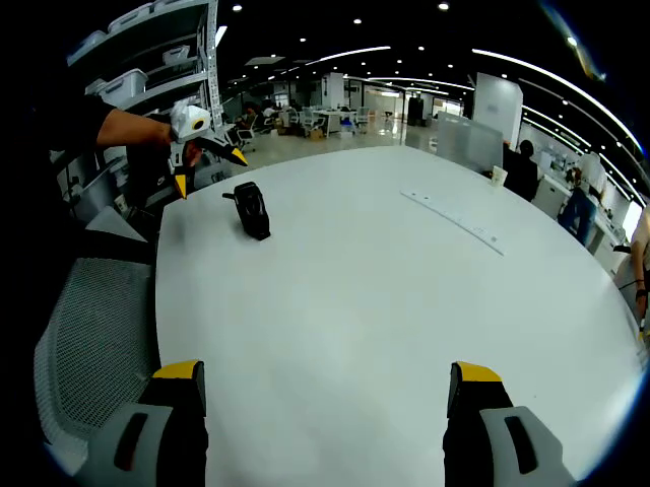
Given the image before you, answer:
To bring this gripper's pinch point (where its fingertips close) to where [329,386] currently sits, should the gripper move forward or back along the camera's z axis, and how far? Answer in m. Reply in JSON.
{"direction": "forward", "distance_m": 0.062}

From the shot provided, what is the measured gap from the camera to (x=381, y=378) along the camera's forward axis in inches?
7.47

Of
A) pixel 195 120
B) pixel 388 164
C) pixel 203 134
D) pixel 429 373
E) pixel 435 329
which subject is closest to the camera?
pixel 429 373

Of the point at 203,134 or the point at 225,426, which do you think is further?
the point at 203,134

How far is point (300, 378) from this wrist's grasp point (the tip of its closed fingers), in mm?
97

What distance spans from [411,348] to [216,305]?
0.252 m

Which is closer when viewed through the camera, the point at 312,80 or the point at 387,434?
the point at 387,434

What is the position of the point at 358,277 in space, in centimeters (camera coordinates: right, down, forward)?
(4.1, 2.6, 29.3)

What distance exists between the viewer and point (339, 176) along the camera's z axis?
1.833ft

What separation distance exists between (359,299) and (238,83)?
6432 mm

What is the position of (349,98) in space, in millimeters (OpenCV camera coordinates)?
(598, -4407, 4724)

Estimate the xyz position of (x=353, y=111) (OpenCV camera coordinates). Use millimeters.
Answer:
(615, -3526, 4244)

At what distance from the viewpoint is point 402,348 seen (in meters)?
0.214

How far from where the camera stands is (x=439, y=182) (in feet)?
1.792

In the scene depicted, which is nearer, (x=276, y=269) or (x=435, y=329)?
(x=435, y=329)

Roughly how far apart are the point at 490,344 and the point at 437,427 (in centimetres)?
12.7

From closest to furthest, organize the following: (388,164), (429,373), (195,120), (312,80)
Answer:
(429,373), (195,120), (388,164), (312,80)

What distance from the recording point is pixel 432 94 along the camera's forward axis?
13.325ft

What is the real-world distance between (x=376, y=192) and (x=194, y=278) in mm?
424

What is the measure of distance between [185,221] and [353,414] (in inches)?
20.52

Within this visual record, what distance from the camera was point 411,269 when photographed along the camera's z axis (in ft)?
0.987

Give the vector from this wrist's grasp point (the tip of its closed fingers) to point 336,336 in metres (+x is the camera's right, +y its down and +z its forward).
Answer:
(0.005, 0.025, 0.104)

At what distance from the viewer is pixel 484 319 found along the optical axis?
227 millimetres

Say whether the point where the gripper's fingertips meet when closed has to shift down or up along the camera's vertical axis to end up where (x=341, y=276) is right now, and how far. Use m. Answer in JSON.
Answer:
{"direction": "up", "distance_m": 0.037}

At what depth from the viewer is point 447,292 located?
0.265 m

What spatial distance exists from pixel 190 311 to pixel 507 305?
0.465 m

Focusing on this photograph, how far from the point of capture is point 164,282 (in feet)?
0.959
